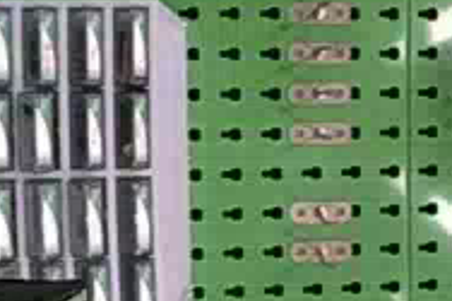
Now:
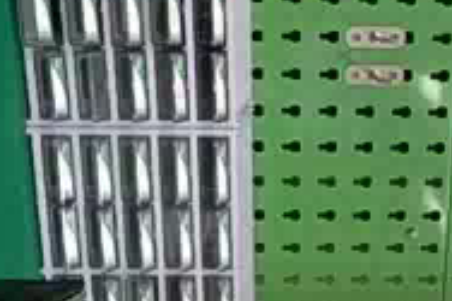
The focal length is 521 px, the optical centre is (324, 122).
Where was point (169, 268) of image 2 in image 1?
out of view
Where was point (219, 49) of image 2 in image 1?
[145, 257]
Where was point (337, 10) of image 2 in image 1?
[280, 186]
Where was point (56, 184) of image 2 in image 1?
out of view
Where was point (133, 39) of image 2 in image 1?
[49, 252]
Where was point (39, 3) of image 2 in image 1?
out of view
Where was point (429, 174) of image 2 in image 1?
out of view
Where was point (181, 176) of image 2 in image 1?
out of view
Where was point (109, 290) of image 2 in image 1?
out of view
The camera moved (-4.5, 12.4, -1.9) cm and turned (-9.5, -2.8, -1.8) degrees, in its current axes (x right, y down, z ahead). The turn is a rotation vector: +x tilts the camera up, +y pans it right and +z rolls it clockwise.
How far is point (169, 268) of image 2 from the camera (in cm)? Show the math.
Match in image 1: out of view, so can't triangulate
Depth by eye ≈ 61.7 cm
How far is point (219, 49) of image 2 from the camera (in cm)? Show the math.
Match in image 1: (145, 257)
Lens distortion: small
With the camera's turn undone = (145, 257) rotated by (9.5, 2.8, 1.8) degrees = (175, 161)
Parallax in y = 161 - 49 = 112 px
Pixels from centre = 161 - 122 = 39 px
Depth = (focal length × move down - pixels from centre × move ahead) / parallax = (521 × 12.4 - 39 × (-1.9)) / 112 = (6460.4 - (-74.1)) / 112 = 6534.5 / 112 = 58.3 cm
